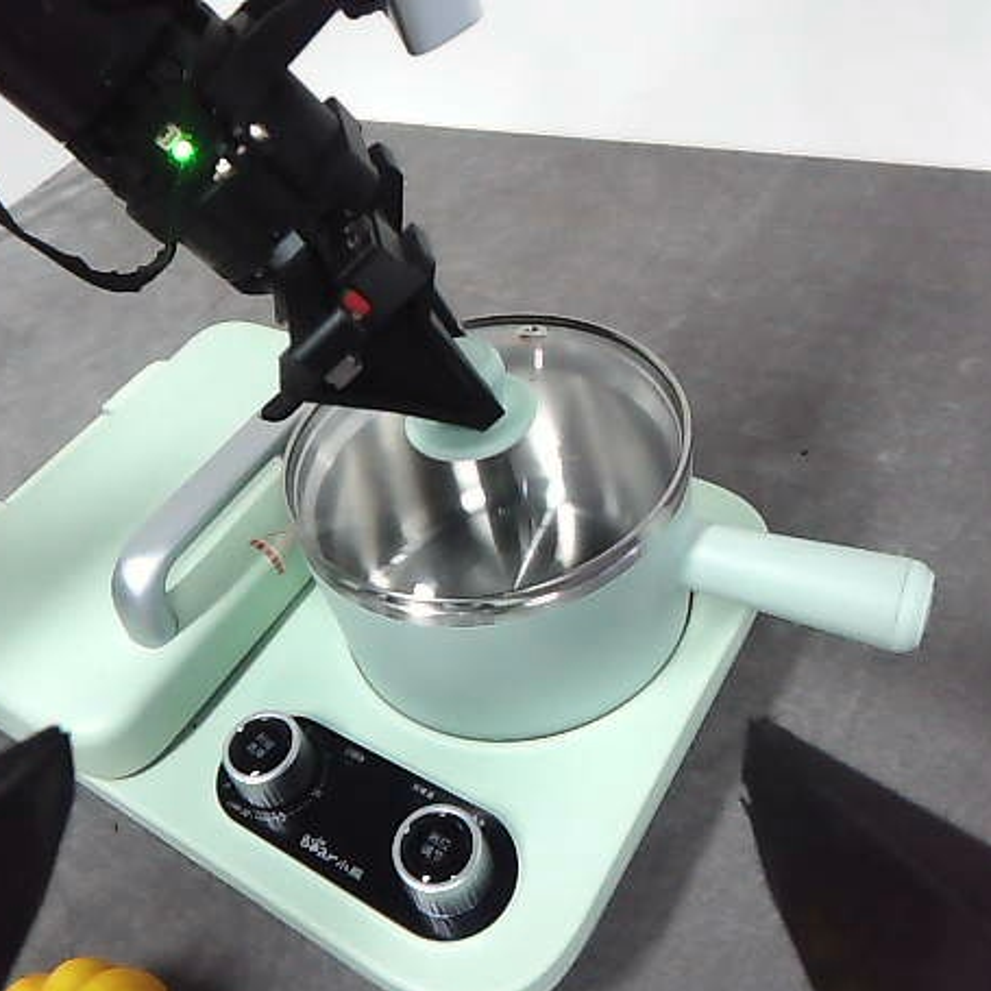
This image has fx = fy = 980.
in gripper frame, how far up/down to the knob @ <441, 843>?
16.3 cm down
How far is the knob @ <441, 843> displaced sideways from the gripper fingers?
1.2 cm right
